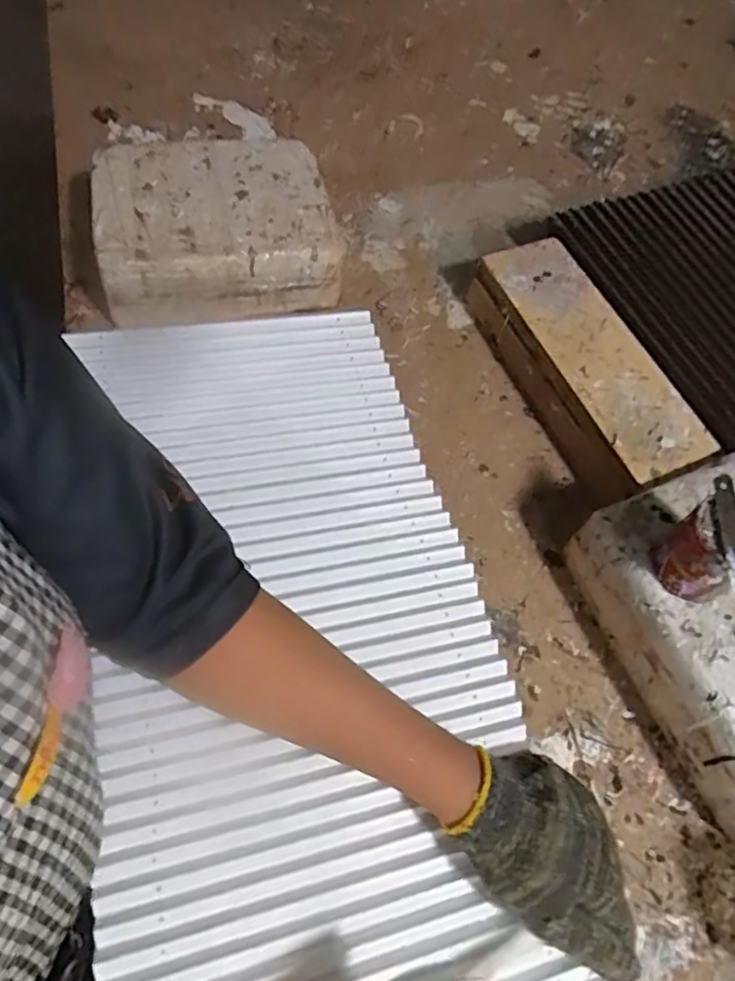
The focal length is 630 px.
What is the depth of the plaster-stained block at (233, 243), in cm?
67.2
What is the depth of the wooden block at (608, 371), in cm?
67.4
